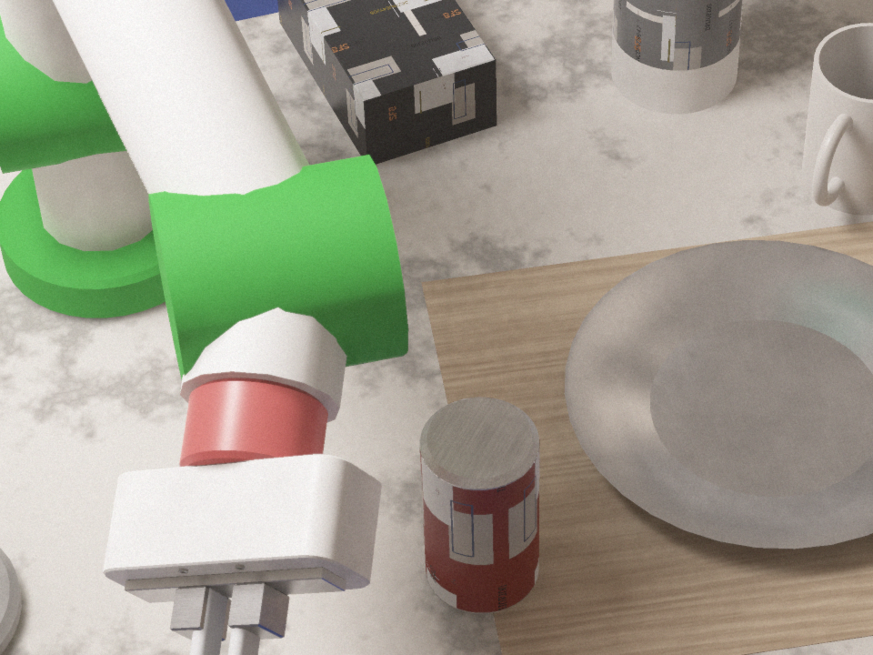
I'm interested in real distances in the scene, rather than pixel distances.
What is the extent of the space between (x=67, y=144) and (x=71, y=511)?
222mm

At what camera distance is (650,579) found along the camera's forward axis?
1.462 metres

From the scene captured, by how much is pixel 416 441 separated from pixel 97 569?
0.210 metres

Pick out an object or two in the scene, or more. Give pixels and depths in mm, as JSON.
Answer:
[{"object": "mug", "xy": [841, 122], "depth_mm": 1593}]

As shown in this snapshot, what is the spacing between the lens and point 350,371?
1578 mm

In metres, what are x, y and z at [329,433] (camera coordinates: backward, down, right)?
(-1.545, 0.065, -0.066)

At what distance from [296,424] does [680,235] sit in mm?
477

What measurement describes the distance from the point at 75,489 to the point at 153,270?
0.159m

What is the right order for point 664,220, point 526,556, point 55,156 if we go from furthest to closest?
point 664,220 → point 55,156 → point 526,556

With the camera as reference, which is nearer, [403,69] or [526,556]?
[526,556]

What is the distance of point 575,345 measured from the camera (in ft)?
5.109

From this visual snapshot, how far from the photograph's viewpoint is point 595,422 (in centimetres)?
152.1

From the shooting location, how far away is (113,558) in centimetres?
125.7

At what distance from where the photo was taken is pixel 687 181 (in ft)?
5.530

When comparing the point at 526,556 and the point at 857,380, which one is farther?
the point at 857,380

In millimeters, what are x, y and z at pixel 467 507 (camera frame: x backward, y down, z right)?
(-1372, 98, 17)

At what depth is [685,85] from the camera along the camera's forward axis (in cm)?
171.1

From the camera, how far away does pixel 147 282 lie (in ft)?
5.241
